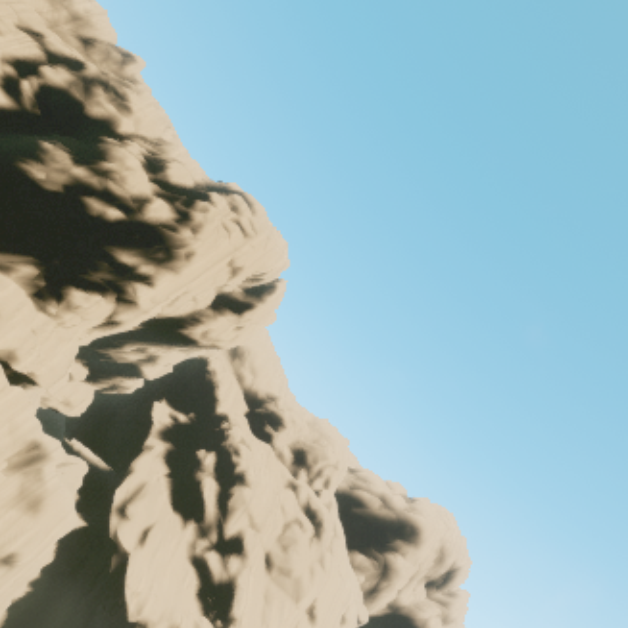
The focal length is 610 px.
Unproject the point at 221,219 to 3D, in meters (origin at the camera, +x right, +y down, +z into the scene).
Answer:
(-6.12, -6.68, 44.48)

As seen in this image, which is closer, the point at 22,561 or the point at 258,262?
the point at 22,561

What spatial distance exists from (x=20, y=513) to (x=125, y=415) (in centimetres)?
2371

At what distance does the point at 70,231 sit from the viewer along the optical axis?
39193mm

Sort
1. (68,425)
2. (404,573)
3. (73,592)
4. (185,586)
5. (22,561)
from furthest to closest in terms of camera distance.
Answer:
(404,573) > (68,425) > (185,586) > (73,592) > (22,561)

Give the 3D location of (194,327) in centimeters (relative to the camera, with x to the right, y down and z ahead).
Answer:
(-826, 83, 4726)

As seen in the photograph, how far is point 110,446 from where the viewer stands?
5836 cm

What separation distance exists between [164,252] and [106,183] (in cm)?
532

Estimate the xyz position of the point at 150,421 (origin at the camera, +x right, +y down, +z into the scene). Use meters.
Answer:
(-13.83, 9.29, 58.74)

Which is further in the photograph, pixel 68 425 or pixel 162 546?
pixel 68 425

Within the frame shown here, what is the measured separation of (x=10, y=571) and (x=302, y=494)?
27735 millimetres

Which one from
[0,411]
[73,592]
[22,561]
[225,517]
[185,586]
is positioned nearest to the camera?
[0,411]

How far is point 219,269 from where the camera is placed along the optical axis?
1784 inches

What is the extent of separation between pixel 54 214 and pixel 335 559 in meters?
37.2

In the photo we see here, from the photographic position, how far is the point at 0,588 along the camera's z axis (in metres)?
38.3

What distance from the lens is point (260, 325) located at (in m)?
53.6

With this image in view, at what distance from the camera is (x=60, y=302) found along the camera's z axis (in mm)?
38919

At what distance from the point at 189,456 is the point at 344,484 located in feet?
89.7

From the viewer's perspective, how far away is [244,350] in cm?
7276

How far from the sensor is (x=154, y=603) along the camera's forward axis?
43.1 metres

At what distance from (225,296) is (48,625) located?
23.4 m

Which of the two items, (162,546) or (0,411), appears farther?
(162,546)

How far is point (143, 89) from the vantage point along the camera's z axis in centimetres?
5372
